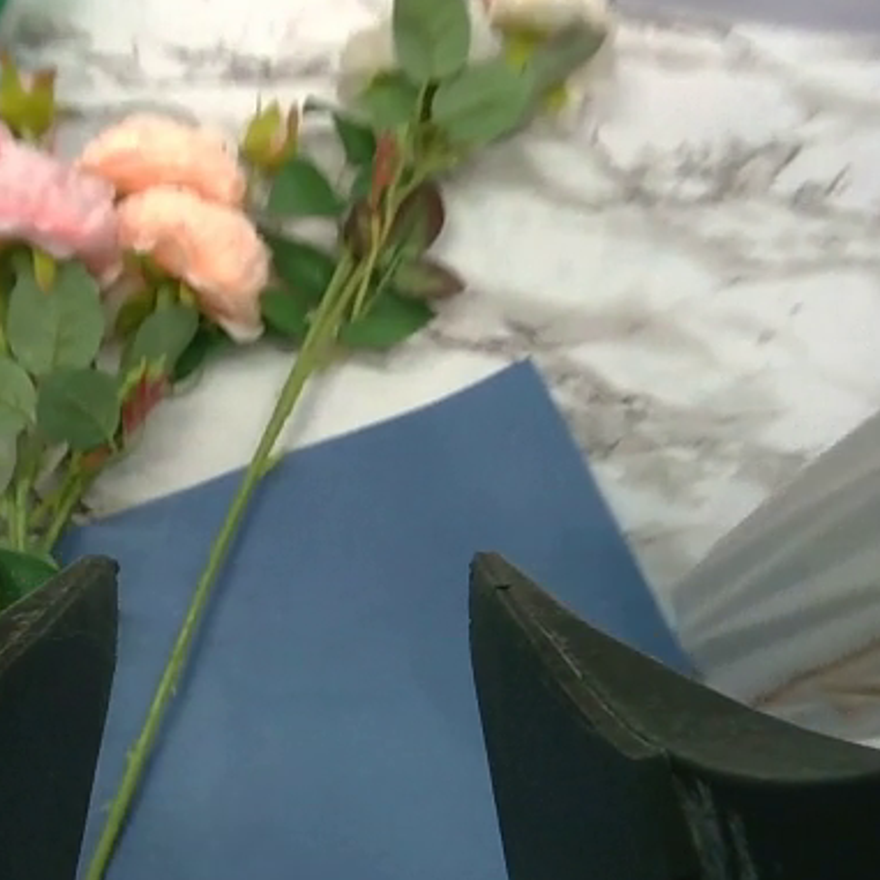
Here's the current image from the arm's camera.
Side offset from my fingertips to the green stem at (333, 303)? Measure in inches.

0.4 inches to the right to line up with the green stem at (333, 303).

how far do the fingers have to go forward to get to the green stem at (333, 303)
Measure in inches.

8.5 inches along the approach axis.

